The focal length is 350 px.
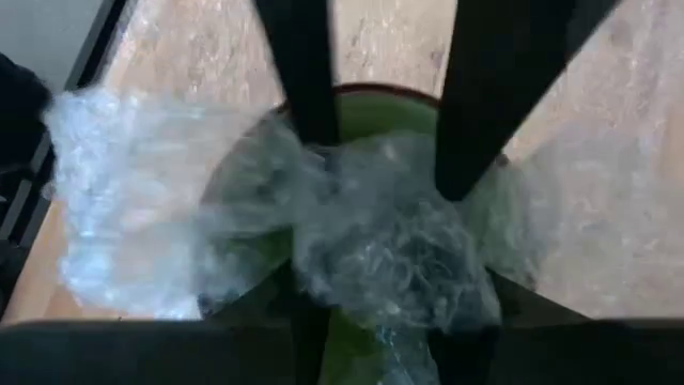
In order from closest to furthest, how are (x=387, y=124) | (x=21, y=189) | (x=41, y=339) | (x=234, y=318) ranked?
(x=41, y=339) → (x=234, y=318) → (x=387, y=124) → (x=21, y=189)

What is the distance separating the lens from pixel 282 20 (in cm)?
6.4

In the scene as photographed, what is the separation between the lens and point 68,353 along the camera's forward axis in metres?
0.034

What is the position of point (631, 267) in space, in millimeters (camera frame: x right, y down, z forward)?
(164, 42, 196)

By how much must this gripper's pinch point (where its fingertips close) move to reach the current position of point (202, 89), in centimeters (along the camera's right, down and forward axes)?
(-8.8, -7.7, 8.3)

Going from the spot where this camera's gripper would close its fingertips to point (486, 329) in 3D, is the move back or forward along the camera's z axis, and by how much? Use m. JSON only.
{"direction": "back", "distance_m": 0.047}

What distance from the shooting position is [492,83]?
7.7 centimetres

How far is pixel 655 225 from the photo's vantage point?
0.201m

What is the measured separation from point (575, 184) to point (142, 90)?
0.827 feet

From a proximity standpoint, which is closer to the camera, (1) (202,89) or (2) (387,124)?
(2) (387,124)

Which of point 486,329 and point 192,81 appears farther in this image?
point 192,81

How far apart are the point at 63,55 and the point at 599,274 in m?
0.325

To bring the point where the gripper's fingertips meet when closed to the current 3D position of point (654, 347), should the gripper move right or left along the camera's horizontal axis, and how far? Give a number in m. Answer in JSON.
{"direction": "right", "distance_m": 0.022}

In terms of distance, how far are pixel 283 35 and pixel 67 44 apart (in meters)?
0.199

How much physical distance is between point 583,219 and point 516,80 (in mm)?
164

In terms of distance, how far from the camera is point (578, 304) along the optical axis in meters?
0.191

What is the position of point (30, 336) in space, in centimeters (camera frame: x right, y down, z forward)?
(-3.0, 1.4, 3.4)

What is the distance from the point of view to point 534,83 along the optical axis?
0.076m

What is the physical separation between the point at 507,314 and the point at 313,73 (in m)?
0.059

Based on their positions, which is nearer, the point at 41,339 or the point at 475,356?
the point at 41,339

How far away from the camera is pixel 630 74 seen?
21.6 cm

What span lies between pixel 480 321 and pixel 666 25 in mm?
275

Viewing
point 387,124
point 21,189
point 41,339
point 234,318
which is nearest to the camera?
point 41,339

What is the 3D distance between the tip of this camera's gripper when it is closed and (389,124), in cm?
4.1

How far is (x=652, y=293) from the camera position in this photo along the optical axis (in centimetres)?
19.5

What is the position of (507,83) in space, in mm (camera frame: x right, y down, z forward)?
(36, -24, 76)

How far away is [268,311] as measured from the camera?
6.0 cm
